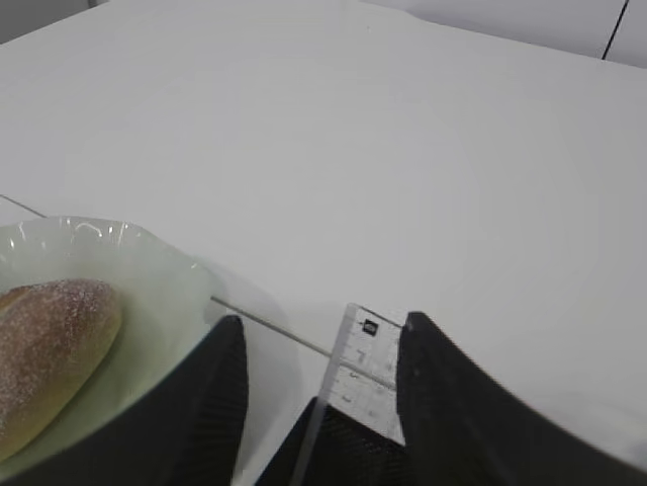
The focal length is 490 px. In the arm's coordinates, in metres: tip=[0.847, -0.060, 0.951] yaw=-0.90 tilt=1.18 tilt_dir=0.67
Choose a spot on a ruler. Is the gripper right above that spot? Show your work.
Ruler: at (364, 369)
Where the gripper would land: (314, 476)
Offset right in the image ≈ 0.017 m
Offset up in the image ≈ 0.016 m
Image right, in the arm's axes = (cos(yaw), sin(yaw)) = (cos(-0.90), sin(-0.90)) = (0.622, -0.783)
Image up, in the arm's axes = (-sin(yaw), cos(yaw)) = (0.783, 0.622)
Move = offset right × image right + offset up × image up = 0.017 × (0.622, -0.783) + 0.016 × (0.783, 0.622) = (0.023, -0.003) m
Goal = tip + move = (0.847, -0.060) + (0.023, -0.003) = (0.870, -0.063) m
Length of the move = √(0.023² + (-0.003)²) = 0.023 m
Lined up (within 0.02 m)? 0.023 ≥ 0.02, so no
